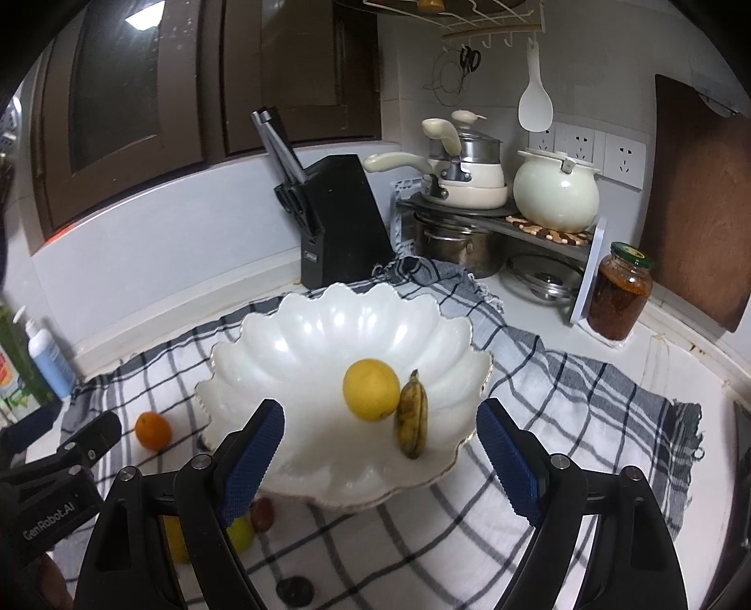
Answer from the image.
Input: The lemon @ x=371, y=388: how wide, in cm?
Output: approx. 5.3 cm
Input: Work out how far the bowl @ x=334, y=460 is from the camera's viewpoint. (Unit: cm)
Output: approx. 24.4 cm
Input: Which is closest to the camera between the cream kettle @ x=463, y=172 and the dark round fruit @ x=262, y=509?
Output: the dark round fruit
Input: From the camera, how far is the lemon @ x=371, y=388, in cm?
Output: approx. 25.4 cm
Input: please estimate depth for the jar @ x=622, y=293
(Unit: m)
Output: approx. 0.320 m
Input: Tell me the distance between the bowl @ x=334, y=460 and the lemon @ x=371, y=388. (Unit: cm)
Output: approx. 7.7 cm
